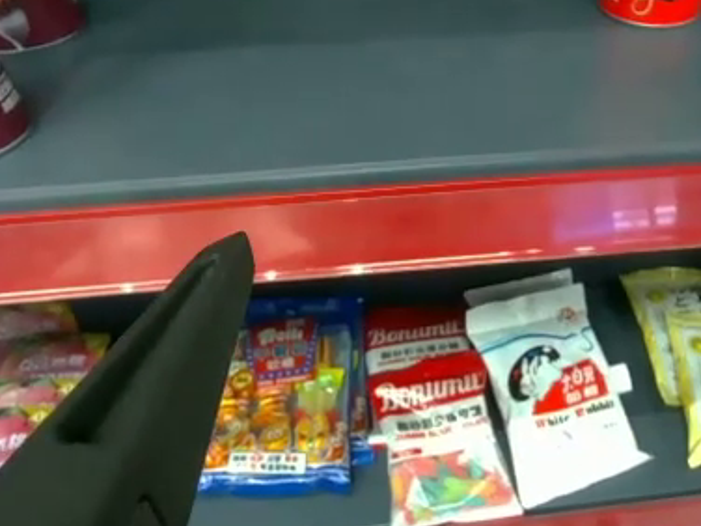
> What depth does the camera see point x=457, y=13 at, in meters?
0.410 m
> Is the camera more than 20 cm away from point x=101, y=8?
yes
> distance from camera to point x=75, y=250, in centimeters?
29.7 cm
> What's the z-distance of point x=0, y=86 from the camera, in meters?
0.326 m
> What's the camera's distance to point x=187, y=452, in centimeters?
9.8 cm
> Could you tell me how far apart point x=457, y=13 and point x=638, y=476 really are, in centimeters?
47.0 cm
